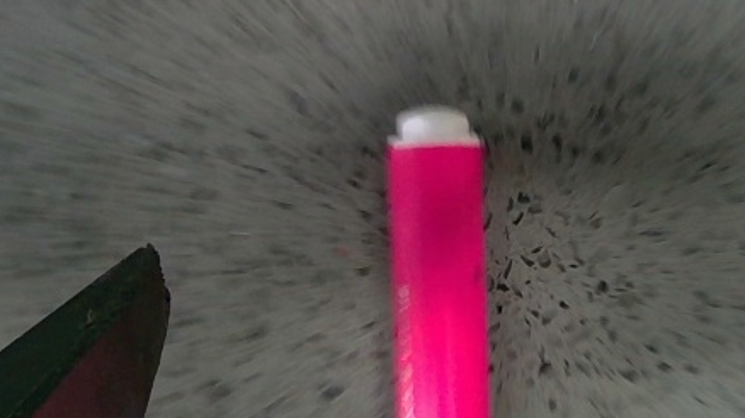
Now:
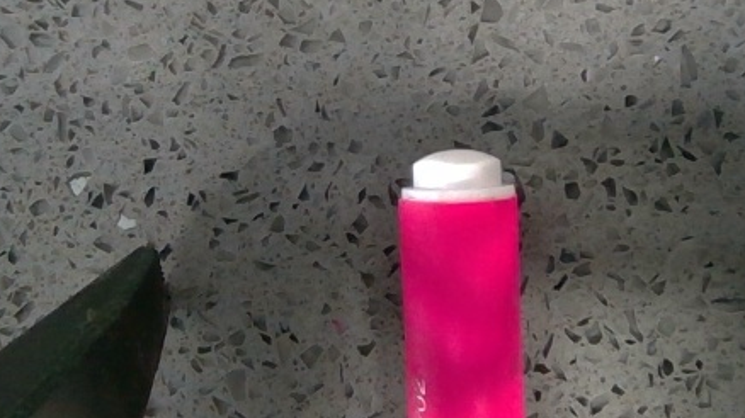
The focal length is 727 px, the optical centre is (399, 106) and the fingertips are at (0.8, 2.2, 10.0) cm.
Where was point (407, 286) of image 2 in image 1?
[394, 215]
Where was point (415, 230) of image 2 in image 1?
[401, 170]
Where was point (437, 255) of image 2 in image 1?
[417, 189]
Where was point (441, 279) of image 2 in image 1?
[420, 208]
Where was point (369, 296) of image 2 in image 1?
[368, 229]
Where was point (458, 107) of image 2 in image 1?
[438, 83]
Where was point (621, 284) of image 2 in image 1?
[566, 220]
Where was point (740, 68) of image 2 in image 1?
[660, 51]
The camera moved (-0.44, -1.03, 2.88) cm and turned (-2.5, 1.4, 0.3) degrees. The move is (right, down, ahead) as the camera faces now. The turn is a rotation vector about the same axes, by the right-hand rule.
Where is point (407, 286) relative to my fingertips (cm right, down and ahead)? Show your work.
Same point in image 1: (394, 215)
Lens distortion: small
Without the rotation = (394, 215) rotated by (2.5, -1.4, -0.3) degrees = (377, 183)
Parallax in y = 183 - 286 = -103 px
Pixels from centre = 183 - 106 = 77 px
Depth = (focal length * move down - pixels from centre * move ahead) / parallax = (727 * (-1.03) - 77 * 2.88) / (-103) = (-748.81 - 221.76) / (-103) = -970.57 / (-103) = 9.4 cm
Right of the camera = (x - centre x) * depth / focal length = (407 - 399) * 9.4 / 727 = 0.1 cm
Down from the camera = (y - centre y) * depth / focal length = (286 - 106) * 9.4 / 727 = 2.3 cm
From the fingertips = (right, down, depth) - fingertips = (0.1, 2.3, 9.4) - (0.8, 2.2, 10.0) = (-0.7, 0.1, -0.6) cm
Is that point where the fingertips would close? yes
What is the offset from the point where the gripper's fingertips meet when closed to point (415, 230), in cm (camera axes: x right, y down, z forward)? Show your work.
Same point in image 1: (401, 170)
Lens distortion: small
Without the rotation = (401, 170) rotated by (2.5, -1.4, -0.3) degrees = (384, 138)
Parallax in y = 138 - 230 = -92 px
Pixels from centre = 138 - 106 = 32 px
Depth = (focal length * move down - pixels from centre * move ahead) / parallax = (727 * (-1.03) - 32 * 2.88) / (-92) = (-748.81 - 92.16) / (-92) = -840.97 / (-92) = 9.1 cm
Right of the camera = (x - centre x) * depth / focal length = (415 - 399) * 9.1 / 727 = 0.2 cm
Down from the camera = (y - centre y) * depth / focal length = (230 - 106) * 9.1 / 727 = 1.6 cm
From the fingertips = (right, down, depth) - fingertips = (0.2, 1.6, 9.1) - (0.8, 2.2, 10.0) = (-0.6, -0.6, -0.9) cm
Is that point where the fingertips would close? maybe
